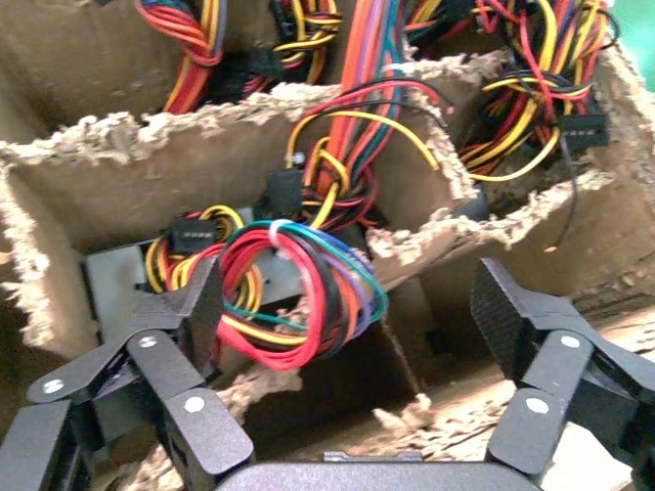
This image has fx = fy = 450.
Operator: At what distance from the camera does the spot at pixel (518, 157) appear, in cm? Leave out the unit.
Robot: 24.4
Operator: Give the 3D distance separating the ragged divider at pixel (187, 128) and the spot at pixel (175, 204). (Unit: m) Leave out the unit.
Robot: 0.061
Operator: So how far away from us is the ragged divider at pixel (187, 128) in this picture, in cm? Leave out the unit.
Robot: 19.0
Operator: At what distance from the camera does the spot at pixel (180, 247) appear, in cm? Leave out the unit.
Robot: 24.5
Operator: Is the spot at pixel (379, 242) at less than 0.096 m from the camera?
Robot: No.
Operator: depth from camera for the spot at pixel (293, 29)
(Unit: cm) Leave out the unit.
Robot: 23.4
